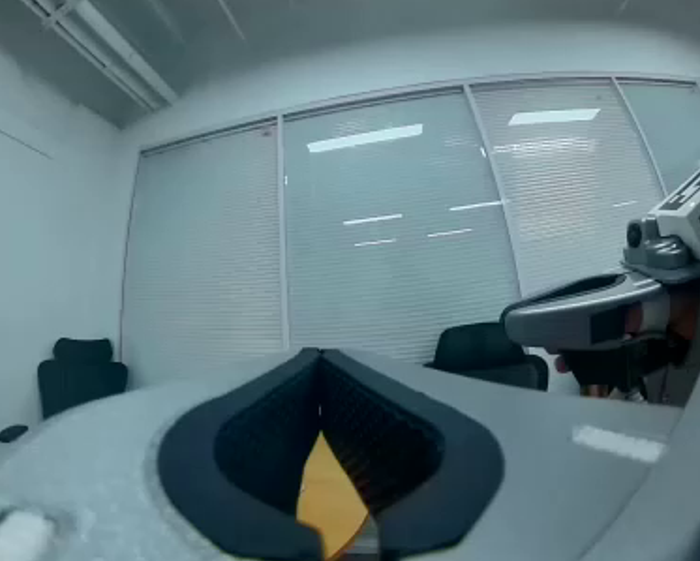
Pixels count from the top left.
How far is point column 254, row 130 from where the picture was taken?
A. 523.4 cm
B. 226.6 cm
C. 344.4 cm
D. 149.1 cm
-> D
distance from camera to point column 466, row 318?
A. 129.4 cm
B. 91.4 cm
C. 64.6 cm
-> A
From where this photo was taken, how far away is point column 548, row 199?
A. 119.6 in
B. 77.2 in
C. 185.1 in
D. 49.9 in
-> D
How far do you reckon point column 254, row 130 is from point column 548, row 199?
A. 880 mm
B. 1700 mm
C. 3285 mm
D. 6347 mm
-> B
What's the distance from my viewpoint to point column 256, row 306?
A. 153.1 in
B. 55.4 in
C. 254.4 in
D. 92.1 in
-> B
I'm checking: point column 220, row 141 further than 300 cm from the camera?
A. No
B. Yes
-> A
